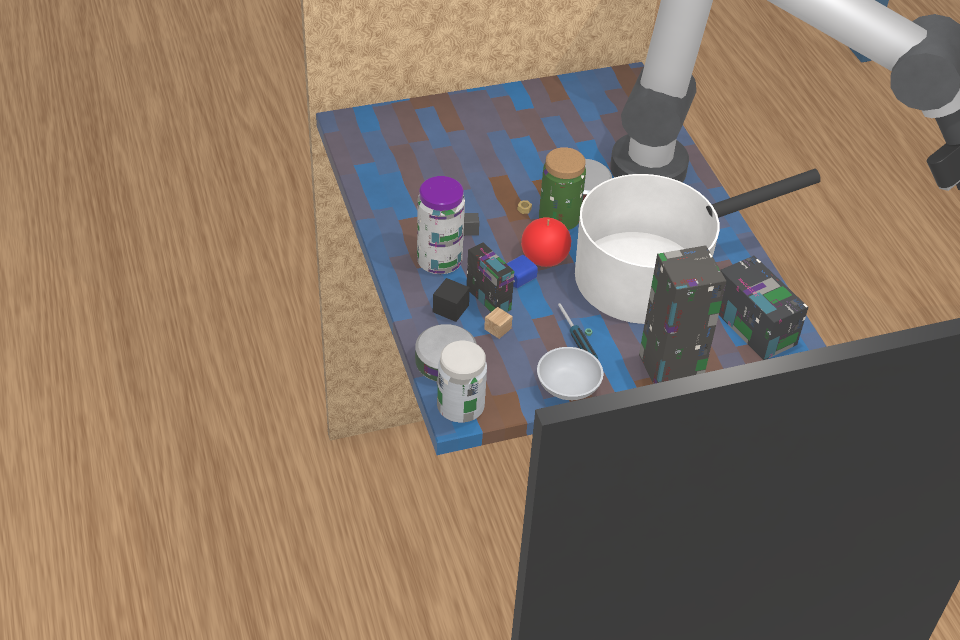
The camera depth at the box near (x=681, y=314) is 5.9 feet.
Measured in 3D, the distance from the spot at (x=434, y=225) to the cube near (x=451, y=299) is 0.4 feet.
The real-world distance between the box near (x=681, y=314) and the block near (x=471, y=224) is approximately 1.4 feet.
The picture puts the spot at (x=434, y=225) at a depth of 6.5 feet.
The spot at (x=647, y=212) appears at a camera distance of 6.9 feet.
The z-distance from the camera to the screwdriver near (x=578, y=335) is 6.4 feet.
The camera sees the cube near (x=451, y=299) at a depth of 6.4 feet.
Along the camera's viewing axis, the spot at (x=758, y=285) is 6.4 feet out.
